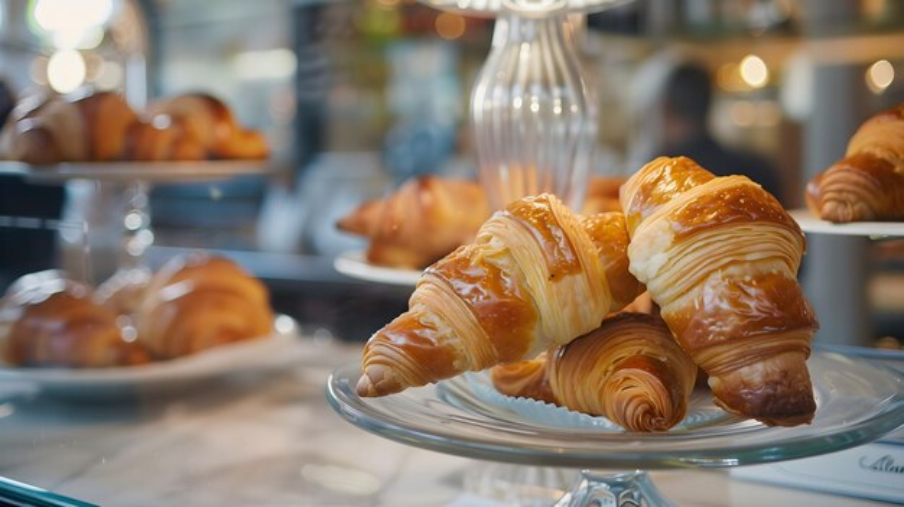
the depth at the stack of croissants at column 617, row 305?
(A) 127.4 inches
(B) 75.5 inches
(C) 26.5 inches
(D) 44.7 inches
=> (C) 26.5 inches
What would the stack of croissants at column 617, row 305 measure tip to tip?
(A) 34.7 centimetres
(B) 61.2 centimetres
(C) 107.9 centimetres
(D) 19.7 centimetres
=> (D) 19.7 centimetres
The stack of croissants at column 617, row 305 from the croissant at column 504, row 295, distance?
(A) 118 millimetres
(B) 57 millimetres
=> (B) 57 millimetres
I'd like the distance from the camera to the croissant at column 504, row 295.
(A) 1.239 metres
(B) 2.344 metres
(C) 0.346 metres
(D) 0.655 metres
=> (D) 0.655 metres
